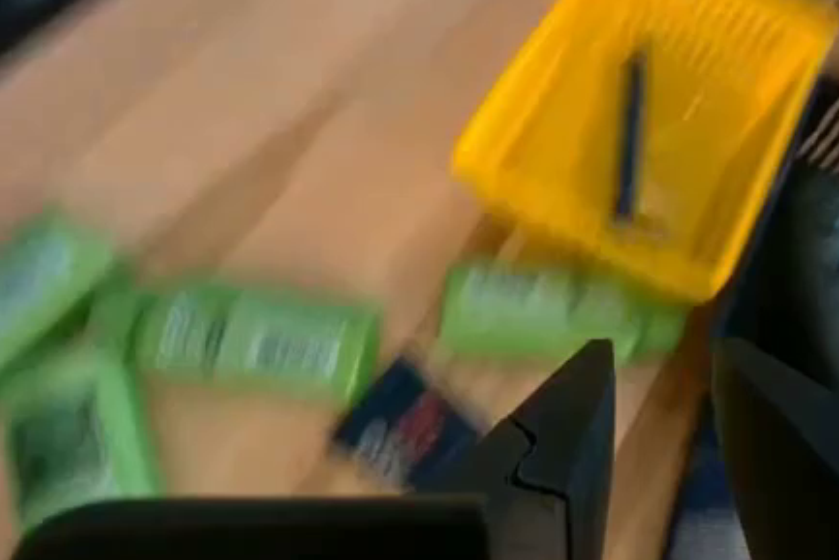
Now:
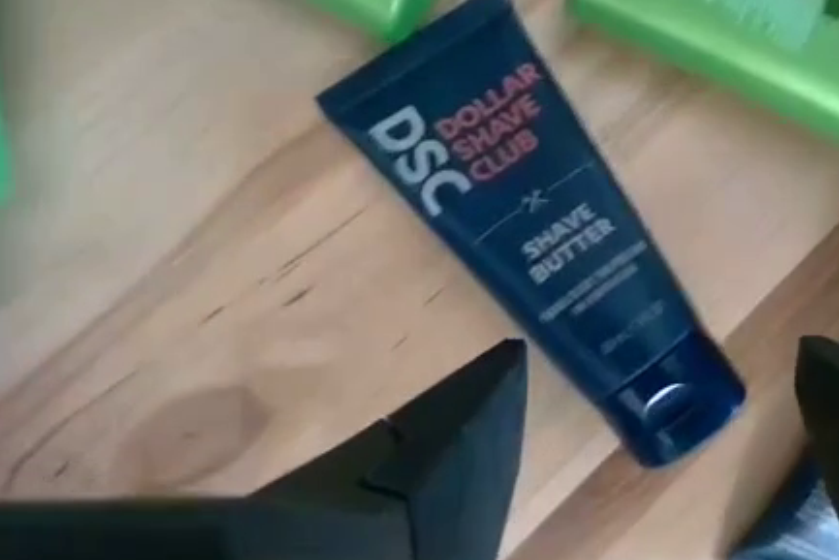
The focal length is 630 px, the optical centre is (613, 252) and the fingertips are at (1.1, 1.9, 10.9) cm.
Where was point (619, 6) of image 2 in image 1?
[472, 334]
